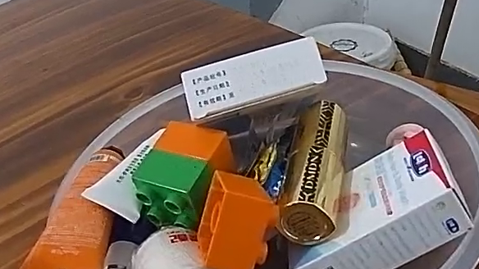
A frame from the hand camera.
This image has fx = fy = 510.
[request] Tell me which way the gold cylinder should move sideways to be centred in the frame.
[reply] left
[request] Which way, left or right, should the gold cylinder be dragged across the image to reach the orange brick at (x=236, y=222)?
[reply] left
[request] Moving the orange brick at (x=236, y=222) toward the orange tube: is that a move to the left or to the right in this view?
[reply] left
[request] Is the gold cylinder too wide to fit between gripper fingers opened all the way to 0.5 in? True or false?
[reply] true
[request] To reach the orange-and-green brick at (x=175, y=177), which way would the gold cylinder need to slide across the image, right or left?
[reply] left
